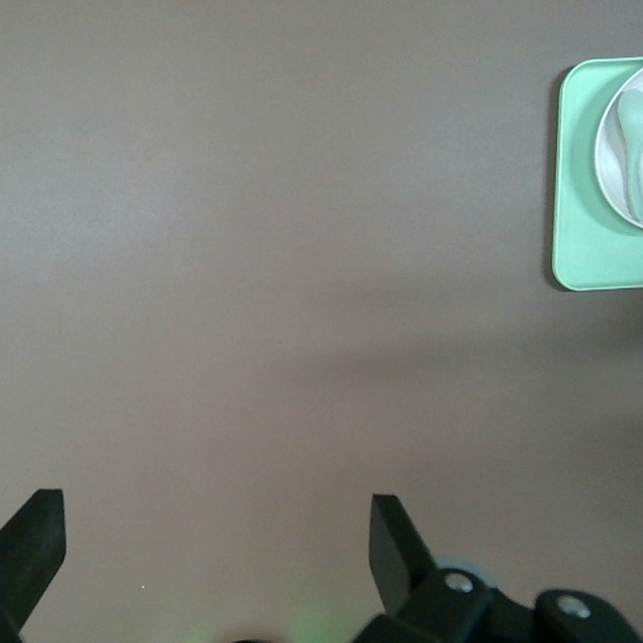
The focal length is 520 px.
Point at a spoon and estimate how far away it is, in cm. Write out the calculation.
Pixel: (635, 107)
Edges: (634, 90), (634, 217)
Apparent span = 217 - 90 = 127 px
Physical span ~ 14.3 cm
Depth = focal length * physical span / apparent span = 520 * 14.3 / 127 = 58.6 cm
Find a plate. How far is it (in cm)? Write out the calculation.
Pixel: (611, 146)
Edges: (634, 73), (634, 224)
Apparent span = 224 - 73 = 151 px
Physical span ~ 16.9 cm
Depth = focal length * physical span / apparent span = 520 * 16.9 / 151 = 58.2 cm
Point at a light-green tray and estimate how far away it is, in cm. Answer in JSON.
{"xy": [602, 253], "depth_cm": 63.2}
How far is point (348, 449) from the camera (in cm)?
67.1
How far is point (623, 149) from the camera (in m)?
0.60
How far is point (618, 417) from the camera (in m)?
0.67
